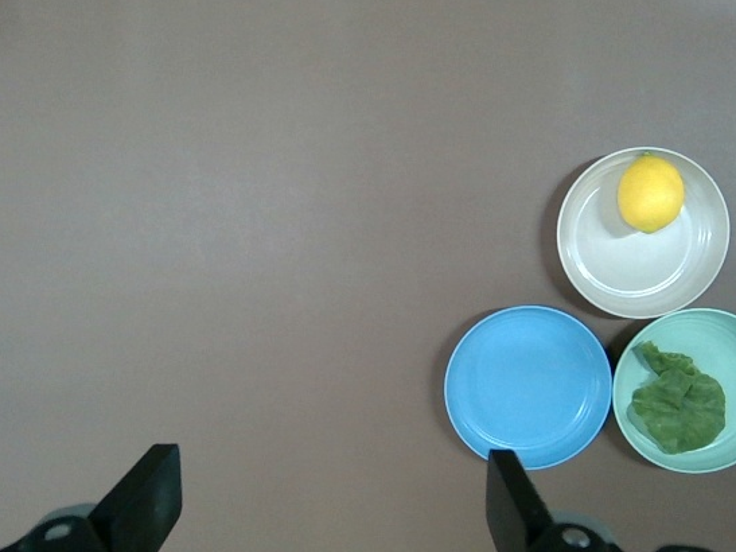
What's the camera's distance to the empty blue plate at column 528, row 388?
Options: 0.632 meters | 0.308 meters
0.632 meters
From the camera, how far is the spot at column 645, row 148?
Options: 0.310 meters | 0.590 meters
0.590 meters
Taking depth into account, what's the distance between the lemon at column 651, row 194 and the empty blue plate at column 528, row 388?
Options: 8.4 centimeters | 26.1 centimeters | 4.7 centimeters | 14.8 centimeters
26.1 centimeters
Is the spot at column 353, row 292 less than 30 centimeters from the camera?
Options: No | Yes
No
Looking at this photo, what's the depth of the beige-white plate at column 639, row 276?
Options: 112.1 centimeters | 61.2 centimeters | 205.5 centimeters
61.2 centimeters
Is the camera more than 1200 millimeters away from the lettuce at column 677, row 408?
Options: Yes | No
No
